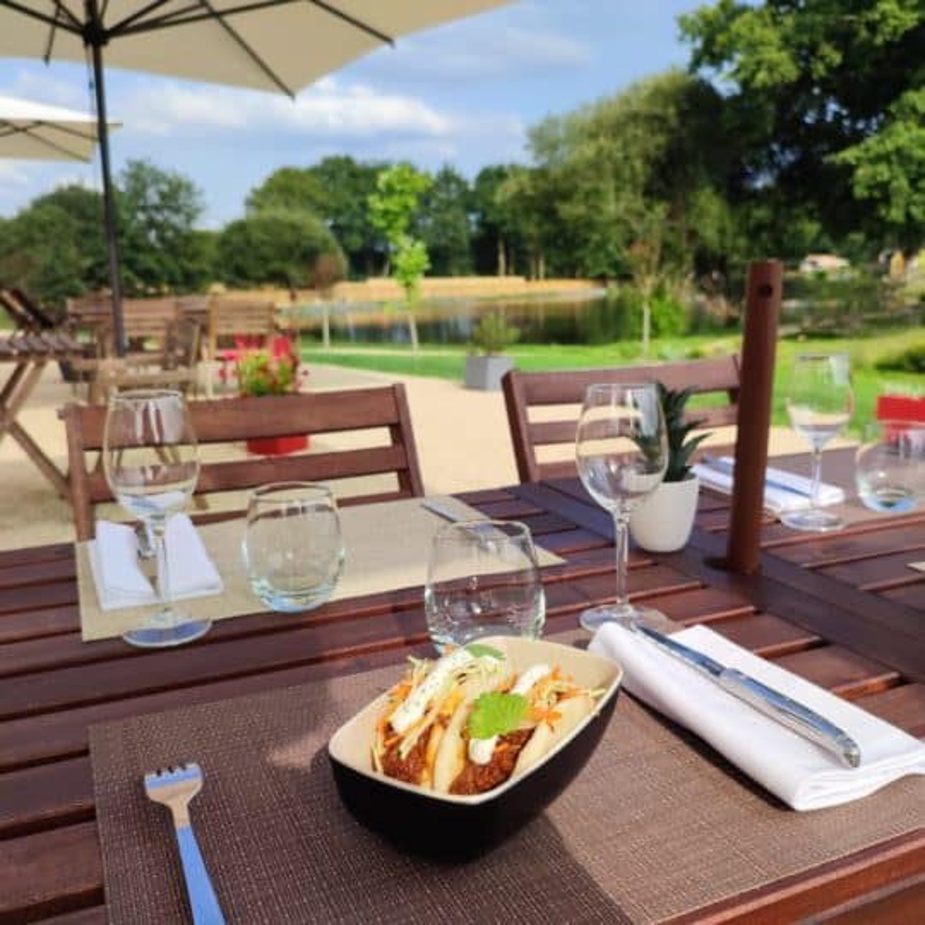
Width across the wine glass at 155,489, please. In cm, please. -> I'd estimate 6.1 cm.
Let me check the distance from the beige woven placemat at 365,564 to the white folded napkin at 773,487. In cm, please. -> Around 44.9 cm, point to point.
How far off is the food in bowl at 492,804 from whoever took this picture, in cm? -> About 70.3 cm.
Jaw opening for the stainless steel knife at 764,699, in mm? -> 17 mm
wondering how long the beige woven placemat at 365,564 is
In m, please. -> Maybe 0.416 m.
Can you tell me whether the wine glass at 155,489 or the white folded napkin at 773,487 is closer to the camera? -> The wine glass is the nearer one.
